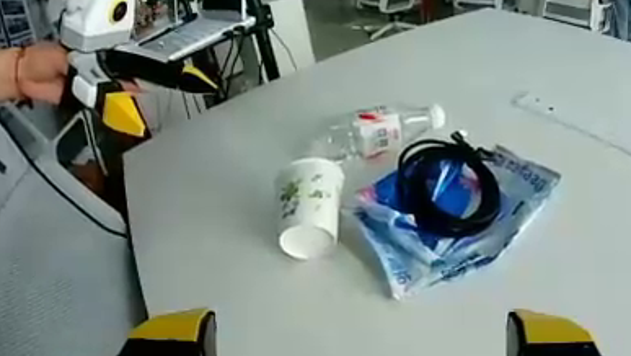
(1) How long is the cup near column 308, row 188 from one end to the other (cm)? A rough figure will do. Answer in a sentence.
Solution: Lengthwise, the cup near column 308, row 188 comes in at around 10 centimetres.
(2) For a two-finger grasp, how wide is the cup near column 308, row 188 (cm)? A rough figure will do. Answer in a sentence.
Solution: For the cup near column 308, row 188, the width is 6 centimetres.
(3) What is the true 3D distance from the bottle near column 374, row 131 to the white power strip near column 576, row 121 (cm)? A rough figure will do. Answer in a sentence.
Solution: The 3D distance between the bottle near column 374, row 131 and the white power strip near column 576, row 121 comes to 31 centimetres.
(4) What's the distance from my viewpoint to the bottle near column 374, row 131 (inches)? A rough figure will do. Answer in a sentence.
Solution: The distance from the camera to the bottle near column 374, row 131 is 16 inches.
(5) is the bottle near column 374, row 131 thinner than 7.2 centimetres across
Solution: yes
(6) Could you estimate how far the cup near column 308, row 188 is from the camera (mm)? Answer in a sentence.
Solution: The camera is separated from the cup near column 308, row 188 by 317 millimetres.
